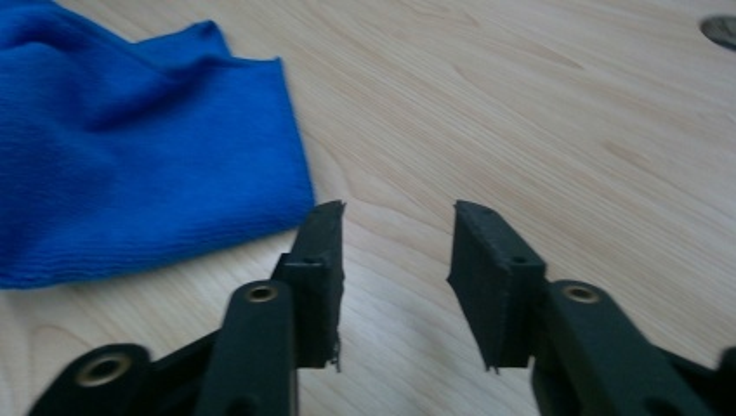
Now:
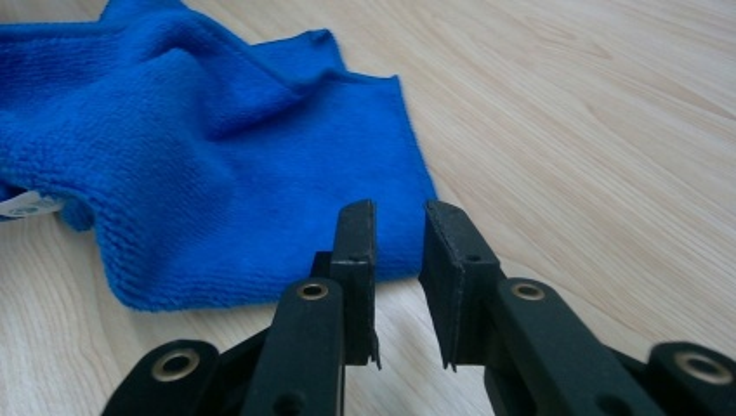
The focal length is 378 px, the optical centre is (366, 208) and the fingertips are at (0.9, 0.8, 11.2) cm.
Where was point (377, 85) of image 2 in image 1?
[259, 68]
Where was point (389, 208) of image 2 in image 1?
[267, 176]
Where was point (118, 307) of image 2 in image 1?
out of view
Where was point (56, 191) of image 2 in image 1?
out of view
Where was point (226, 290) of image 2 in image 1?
[97, 259]
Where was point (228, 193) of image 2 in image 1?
[107, 177]
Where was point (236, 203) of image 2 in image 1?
[116, 185]
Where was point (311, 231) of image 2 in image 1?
[189, 202]
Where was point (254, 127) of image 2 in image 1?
[132, 114]
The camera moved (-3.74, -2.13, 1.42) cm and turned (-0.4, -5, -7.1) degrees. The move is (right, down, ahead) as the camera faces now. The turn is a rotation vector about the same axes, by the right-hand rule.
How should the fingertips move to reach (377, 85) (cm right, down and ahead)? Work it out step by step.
Match in image 1: (259, 68)
Lens distortion: small
With the camera's turn undone = (259, 68) rotated by (0.4, 5, 7.1) degrees = (311, 58)
Parallax in x = 311 - 377 = -66 px
Pixels from centre = 311 - 366 = -55 px
Depth = (focal length * move right - pixels from centre * move ahead) / parallax = (378 * (-3.74) - (-55) * 1.42) / (-66) = (-1413.72 - (-78.1)) / (-66) = -1335.62 / (-66) = 20.2 cm
Right of the camera = (x - centre x) * depth / focal length = (377 - 366) * 20.2 / 378 = 0.6 cm
Down from the camera = (y - centre y) * depth / focal length = (85 - 208) * 20.2 / 378 = -6.6 cm
Offset = (right, down, depth) - fingertips = (0.6, -6.6, 20.2) - (0.9, 0.8, 11.2) = (-0.3, -7.4, 9.0) cm
Would the fingertips close on that exact spot? no
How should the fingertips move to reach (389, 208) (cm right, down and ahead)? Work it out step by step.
Match in image 1: (267, 176)
Lens distortion: small
With the camera's turn undone = (267, 176) rotated by (0.4, 5, 7.1) degrees = (306, 164)
Parallax in x = 306 - 389 = -83 px
Pixels from centre = 306 - 366 = -60 px
Depth = (focal length * move right - pixels from centre * move ahead) / parallax = (378 * (-3.74) - (-60) * 1.42) / (-83) = (-1413.72 - (-85.2)) / (-83) = -1328.52 / (-83) = 16.0 cm
Right of the camera = (x - centre x) * depth / focal length = (389 - 366) * 16.0 / 378 = 1.0 cm
Down from the camera = (y - centre y) * depth / focal length = (208 - 208) * 16.0 / 378 = 0.0 cm
Offset = (right, down, depth) - fingertips = (1.0, 0.0, 16.0) - (0.9, 0.8, 11.2) = (0.1, -0.8, 4.8) cm
Would the fingertips close on that exact spot? no
